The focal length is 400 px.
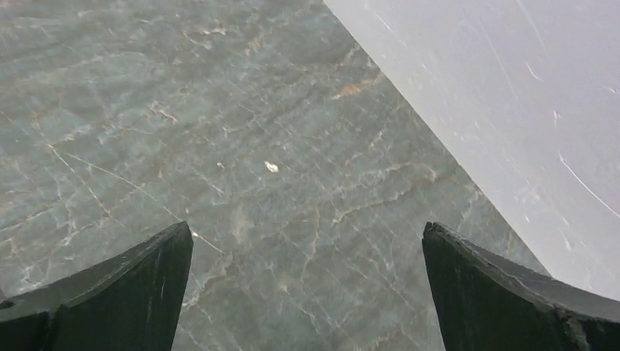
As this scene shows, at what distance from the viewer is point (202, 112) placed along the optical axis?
0.290 metres

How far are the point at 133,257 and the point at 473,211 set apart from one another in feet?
0.838

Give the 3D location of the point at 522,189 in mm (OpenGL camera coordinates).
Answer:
(166, -11, -312)

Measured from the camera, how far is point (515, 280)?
89mm

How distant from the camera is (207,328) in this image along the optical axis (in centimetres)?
20.3

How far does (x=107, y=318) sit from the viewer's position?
86 millimetres

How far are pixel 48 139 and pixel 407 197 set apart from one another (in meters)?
0.237

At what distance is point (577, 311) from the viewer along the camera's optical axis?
6.7 cm

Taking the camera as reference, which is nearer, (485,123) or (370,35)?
(485,123)

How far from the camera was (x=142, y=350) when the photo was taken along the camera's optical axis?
104mm

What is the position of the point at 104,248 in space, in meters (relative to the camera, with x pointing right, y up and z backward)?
(-0.110, -0.039, -0.215)

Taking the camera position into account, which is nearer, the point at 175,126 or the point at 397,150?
the point at 175,126

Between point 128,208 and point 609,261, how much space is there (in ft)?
1.046

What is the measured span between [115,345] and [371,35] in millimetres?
377

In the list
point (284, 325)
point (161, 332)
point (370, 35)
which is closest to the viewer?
point (161, 332)

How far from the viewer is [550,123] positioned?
0.930 feet

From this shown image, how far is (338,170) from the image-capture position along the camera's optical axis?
0.945ft

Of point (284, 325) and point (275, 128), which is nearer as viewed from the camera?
point (284, 325)

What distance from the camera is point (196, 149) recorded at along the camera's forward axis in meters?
0.268

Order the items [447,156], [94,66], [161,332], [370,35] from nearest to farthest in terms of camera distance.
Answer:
[161,332] < [94,66] < [447,156] < [370,35]

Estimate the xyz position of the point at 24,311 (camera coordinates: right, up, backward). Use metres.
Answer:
(-0.049, -0.023, -0.068)

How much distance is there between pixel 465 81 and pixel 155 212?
0.260m

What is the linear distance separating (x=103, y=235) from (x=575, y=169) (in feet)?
1.004
